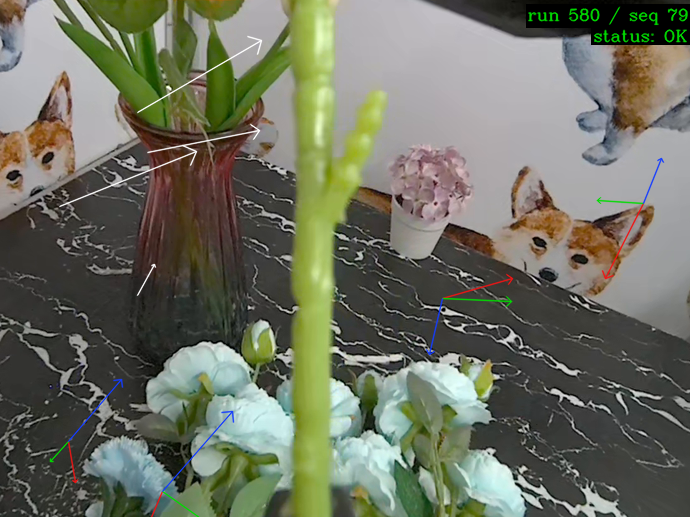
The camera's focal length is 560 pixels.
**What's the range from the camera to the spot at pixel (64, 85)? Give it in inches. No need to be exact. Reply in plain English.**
I'd say 24 inches.

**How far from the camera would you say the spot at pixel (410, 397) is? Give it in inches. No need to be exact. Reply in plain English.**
Approximately 16 inches.

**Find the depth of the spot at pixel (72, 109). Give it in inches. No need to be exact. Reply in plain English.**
Estimated at 25 inches.

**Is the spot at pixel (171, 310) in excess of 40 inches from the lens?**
No

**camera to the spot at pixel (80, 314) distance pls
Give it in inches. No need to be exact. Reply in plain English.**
Somewhere near 19 inches.

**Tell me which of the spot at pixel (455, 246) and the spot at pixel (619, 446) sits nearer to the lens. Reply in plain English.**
The spot at pixel (619, 446), by the look of it.

